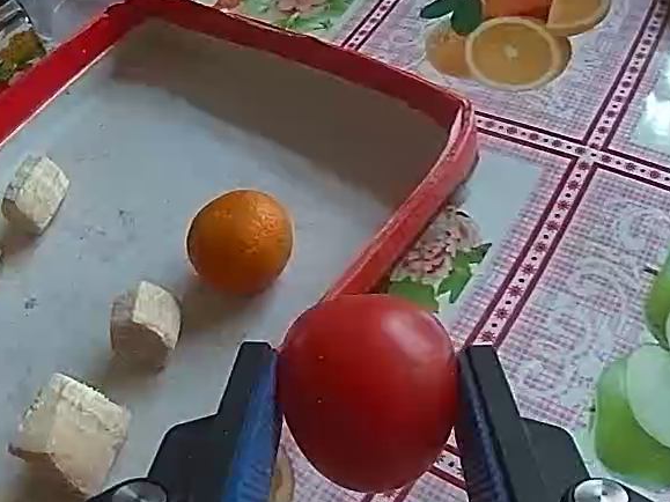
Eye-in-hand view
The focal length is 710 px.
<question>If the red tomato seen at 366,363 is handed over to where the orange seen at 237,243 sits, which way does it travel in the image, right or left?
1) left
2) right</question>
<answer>1</answer>
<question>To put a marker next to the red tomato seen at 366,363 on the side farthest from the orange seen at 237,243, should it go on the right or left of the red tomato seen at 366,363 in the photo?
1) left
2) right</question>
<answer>2</answer>
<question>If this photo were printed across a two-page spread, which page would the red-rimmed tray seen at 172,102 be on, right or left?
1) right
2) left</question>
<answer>2</answer>
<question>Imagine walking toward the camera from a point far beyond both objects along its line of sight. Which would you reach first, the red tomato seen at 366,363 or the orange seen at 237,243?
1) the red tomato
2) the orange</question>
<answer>2</answer>
